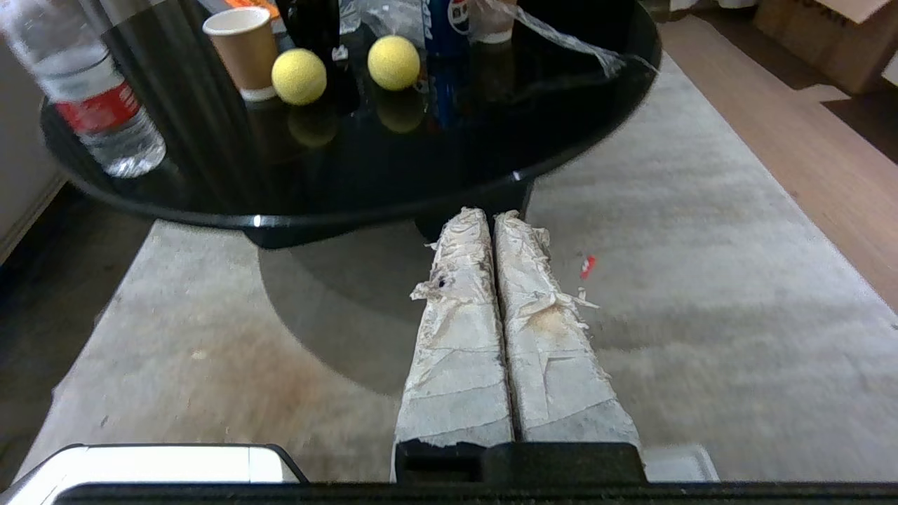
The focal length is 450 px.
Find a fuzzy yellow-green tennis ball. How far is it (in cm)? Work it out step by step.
Pixel: (394, 64)
Edges: (393, 36), (393, 90)
Size in the image = 90 - 36 = 54 px
Actual size ~ 6.5 cm
Depth = focal length * actual size / size in the image = 450 * 6.5 / 54 = 54.2 cm
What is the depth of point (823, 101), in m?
1.311
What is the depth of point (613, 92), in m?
0.571
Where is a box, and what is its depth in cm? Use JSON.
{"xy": [837, 32], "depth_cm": 132.7}
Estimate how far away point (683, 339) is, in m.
0.797
